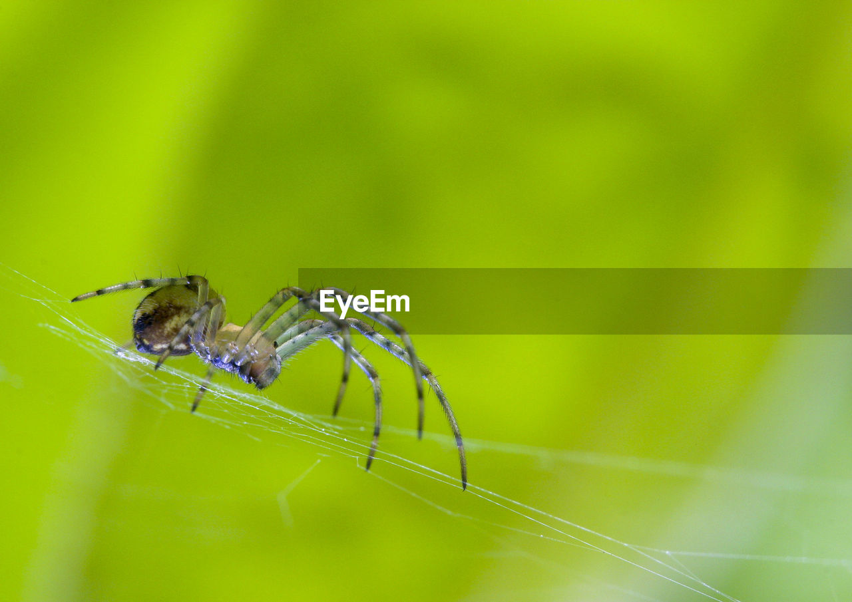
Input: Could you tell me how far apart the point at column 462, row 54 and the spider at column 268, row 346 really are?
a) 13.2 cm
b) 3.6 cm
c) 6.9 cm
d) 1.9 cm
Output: d
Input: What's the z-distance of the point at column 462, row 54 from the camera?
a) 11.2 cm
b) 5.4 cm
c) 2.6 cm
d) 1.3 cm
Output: b
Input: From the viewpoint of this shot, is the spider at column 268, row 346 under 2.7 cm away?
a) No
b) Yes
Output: a
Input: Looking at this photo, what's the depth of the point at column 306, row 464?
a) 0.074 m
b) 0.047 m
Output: b
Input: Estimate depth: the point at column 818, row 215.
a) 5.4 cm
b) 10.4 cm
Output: a
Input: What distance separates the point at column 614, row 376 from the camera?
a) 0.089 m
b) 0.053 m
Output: b
